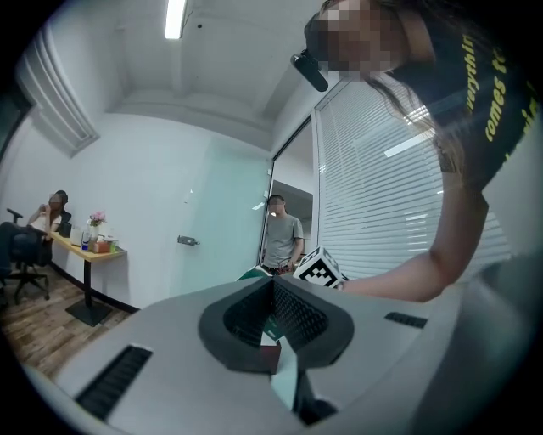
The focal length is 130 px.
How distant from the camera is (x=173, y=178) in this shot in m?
1.224

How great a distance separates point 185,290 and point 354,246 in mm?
1525

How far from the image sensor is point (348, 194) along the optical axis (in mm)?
571

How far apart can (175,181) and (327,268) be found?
5.423 ft

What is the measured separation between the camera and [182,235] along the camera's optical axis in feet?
3.867

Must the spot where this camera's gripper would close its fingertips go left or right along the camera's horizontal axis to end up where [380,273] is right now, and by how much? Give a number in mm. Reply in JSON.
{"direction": "right", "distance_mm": 378}

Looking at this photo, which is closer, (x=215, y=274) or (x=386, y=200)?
(x=386, y=200)

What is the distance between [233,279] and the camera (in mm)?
1283

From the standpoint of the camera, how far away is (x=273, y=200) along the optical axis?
4.997ft

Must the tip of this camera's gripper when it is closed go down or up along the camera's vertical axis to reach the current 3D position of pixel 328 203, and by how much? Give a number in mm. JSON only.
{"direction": "up", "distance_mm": 127}

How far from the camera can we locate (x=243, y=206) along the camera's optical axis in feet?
4.866

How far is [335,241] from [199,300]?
621 mm

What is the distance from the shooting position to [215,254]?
50.02 inches

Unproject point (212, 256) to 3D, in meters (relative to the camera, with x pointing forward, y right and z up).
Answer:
(1.254, -0.630, -0.418)

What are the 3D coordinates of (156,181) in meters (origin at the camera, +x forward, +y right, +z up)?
(1.140, -1.318, 0.405)

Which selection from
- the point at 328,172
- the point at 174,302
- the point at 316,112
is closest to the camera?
the point at 174,302

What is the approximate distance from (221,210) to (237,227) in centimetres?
25.9

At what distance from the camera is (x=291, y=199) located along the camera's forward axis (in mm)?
2556

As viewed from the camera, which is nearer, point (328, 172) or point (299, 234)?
point (328, 172)

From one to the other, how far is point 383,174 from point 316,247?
46.4 centimetres

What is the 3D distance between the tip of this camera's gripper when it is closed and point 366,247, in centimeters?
49.2

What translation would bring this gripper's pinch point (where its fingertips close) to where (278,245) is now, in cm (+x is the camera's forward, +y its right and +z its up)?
(119.3, 6.2, -24.9)

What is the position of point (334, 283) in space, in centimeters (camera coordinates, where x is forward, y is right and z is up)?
(20.9, 11.7, -12.4)

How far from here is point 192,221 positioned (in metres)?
1.241

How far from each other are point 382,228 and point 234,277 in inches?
53.79

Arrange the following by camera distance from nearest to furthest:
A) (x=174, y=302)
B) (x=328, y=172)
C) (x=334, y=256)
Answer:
(x=174, y=302), (x=334, y=256), (x=328, y=172)

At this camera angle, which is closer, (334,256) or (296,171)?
(334,256)
